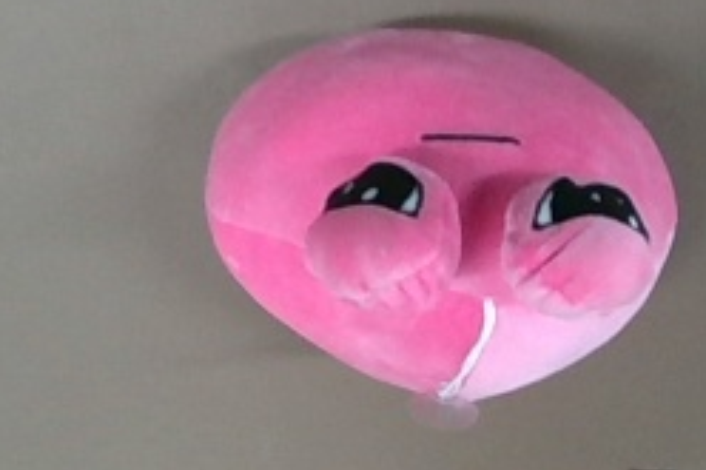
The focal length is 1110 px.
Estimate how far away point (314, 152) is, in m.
0.408
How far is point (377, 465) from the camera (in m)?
0.572
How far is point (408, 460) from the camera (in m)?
0.571
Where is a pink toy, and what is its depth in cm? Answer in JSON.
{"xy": [436, 200], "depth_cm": 35.5}
